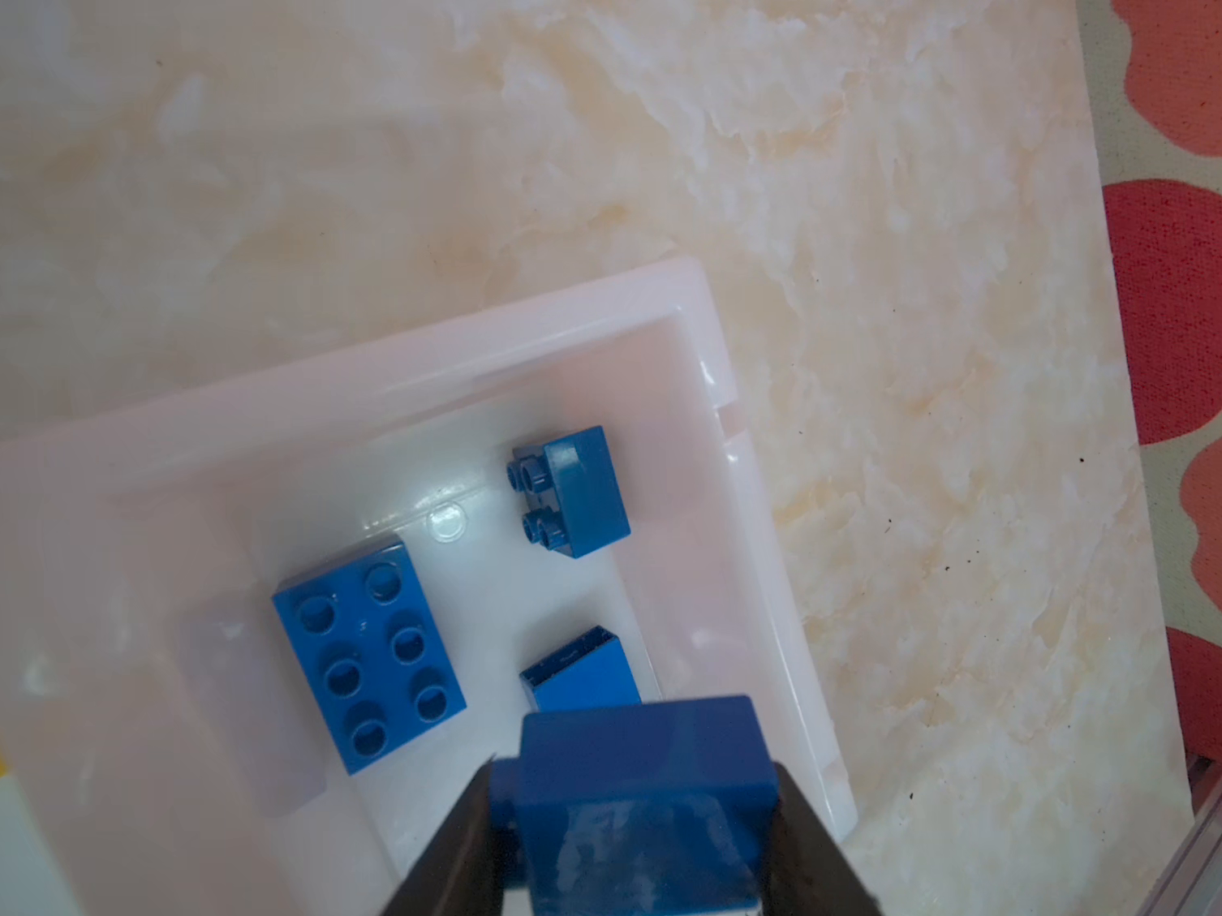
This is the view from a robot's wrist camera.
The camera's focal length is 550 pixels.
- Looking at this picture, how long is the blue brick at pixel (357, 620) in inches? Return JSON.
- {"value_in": 1.9}
